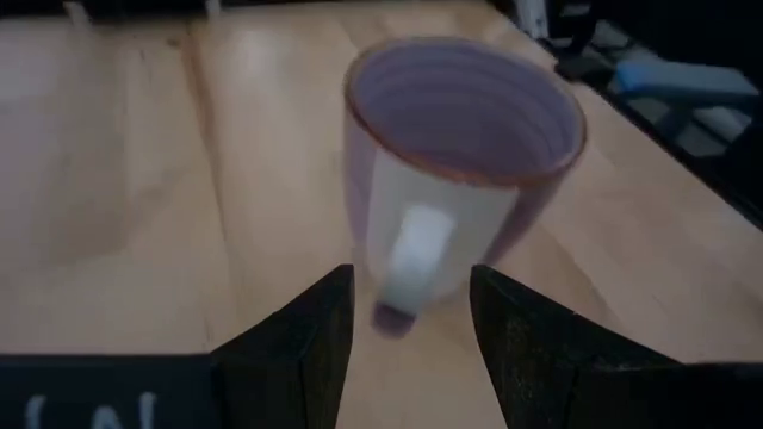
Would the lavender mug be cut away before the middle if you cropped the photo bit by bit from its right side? yes
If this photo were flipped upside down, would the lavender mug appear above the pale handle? no
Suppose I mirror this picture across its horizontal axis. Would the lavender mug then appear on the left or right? right
